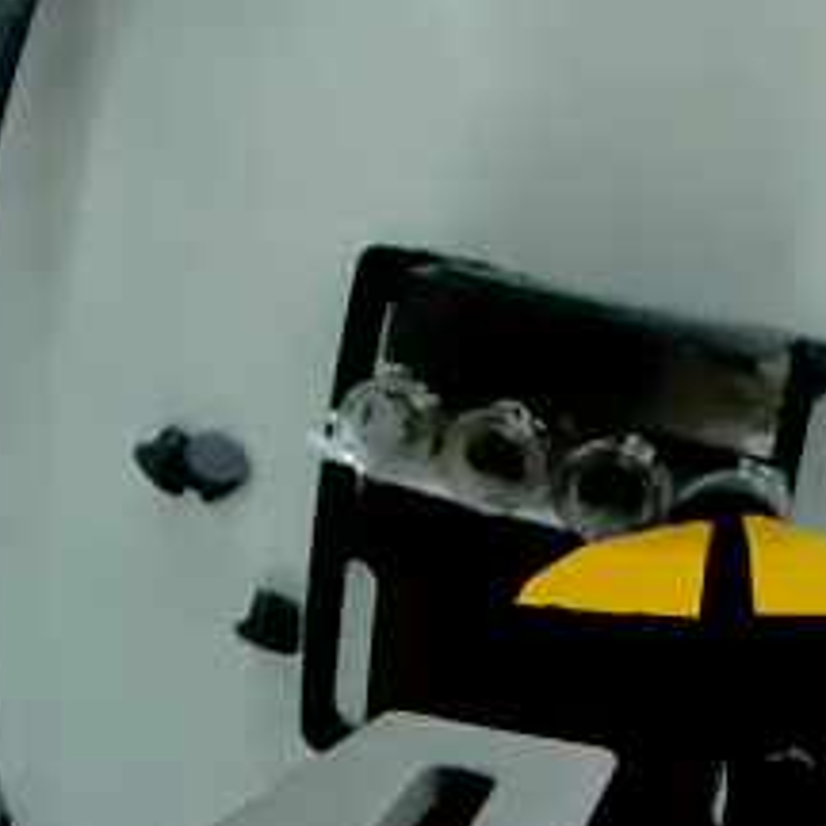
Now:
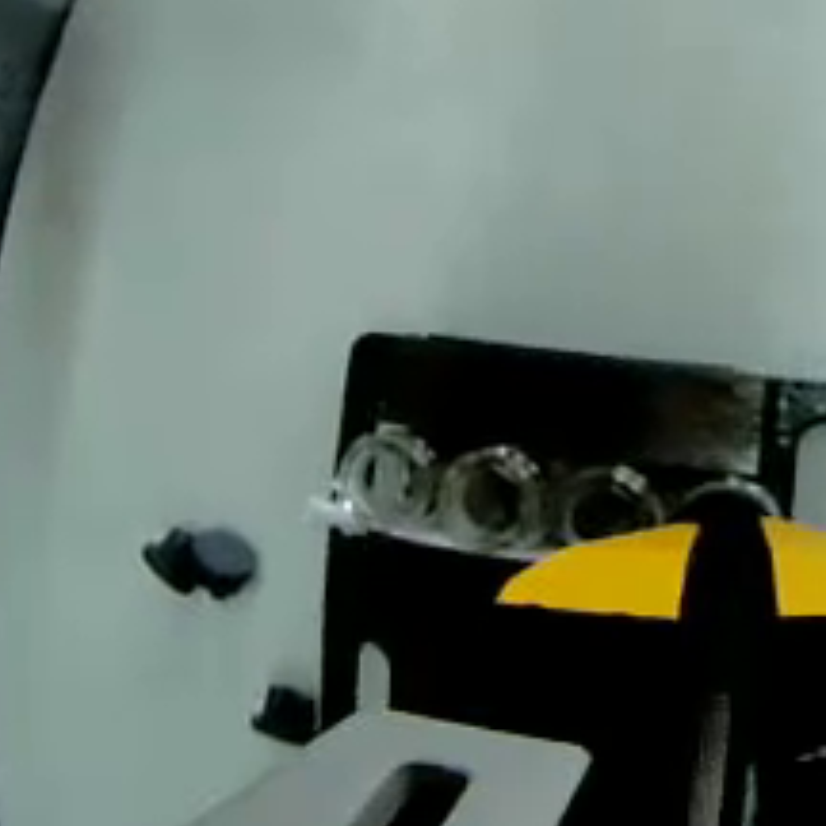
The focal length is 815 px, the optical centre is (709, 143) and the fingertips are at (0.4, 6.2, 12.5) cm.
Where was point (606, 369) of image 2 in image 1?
[617, 324]
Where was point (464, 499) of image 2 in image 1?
[467, 451]
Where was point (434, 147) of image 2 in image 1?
[455, 56]
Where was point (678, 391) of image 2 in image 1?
[690, 362]
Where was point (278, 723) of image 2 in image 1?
[264, 630]
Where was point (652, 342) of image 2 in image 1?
[670, 290]
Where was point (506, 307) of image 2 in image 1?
[521, 231]
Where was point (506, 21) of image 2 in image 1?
out of view
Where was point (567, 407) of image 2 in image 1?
[576, 366]
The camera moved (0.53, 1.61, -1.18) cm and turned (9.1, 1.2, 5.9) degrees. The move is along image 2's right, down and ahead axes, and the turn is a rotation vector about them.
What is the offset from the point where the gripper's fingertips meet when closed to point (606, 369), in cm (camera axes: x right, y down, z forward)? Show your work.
In image 1: (617, 324)
Lens distortion: small
Corrected for the turn = (617, 324) rotated by (-9.1, -1.2, -5.9) degrees = (622, 477)
Shift in y = 477 - 369 = 108 px
Pixels from centre = 477 - 143 = 334 px
Depth = (focal length * move down - pixels from centre * move ahead) / shift = (815 * 1.61 - 334 * (-1.18)) / 108 = (1312.15 - (-394.12)) / 108 = 1706.27 / 108 = 15.8 cm
Right of the camera: about -2.1 cm
Down from the camera: about 4.5 cm
Offset = (right, down, depth) - fingertips = (-2.1, 4.5, 15.8) - (0.4, 6.2, 12.5) = (-2.5, -1.7, 3.3) cm
Between the fingers? no
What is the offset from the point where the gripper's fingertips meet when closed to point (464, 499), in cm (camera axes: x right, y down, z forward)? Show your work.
In image 1: (467, 451)
Lens distortion: large, but it mostly cancels out here
Corrected for the turn = (467, 451) rotated by (-9.1, -1.2, -5.9) degrees = (471, 639)
Shift in y = 639 - 499 = 140 px
Pixels from centre = 639 - 143 = 496 px
Depth = (focal length * move down - pixels from centre * move ahead) / shift = (815 * 1.61 - 496 * (-1.18)) / 140 = (1312.15 - (-585.28)) / 140 = 1897.43 / 140 = 13.6 cm
Right of the camera: about -4.5 cm
Down from the camera: about 6.6 cm
Offset = (right, down, depth) - fingertips = (-4.5, 6.6, 13.6) - (0.4, 6.2, 12.5) = (-4.9, 0.4, 1.1) cm
Between the fingers? maybe
